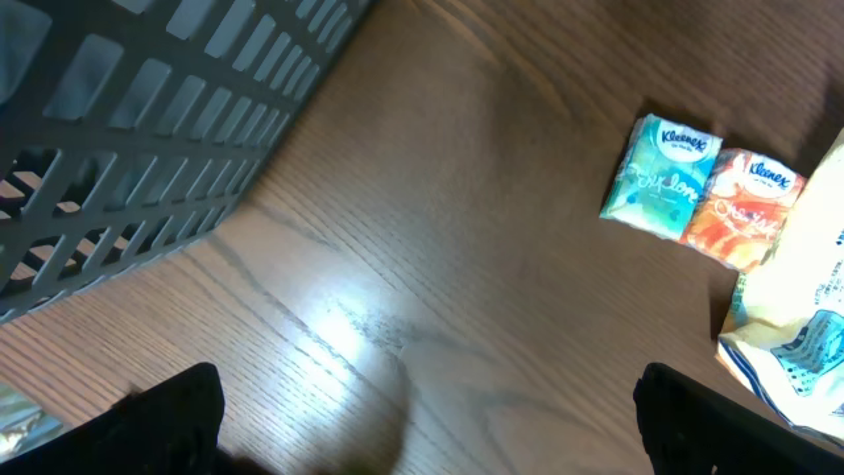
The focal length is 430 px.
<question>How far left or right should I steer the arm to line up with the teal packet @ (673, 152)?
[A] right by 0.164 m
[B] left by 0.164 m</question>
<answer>[A]</answer>
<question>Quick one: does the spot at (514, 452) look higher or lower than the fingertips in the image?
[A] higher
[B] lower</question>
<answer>[B]</answer>
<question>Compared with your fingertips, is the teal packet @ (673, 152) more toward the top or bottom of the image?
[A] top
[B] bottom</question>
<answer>[A]</answer>
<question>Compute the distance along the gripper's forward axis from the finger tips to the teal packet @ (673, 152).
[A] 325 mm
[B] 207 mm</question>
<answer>[B]</answer>
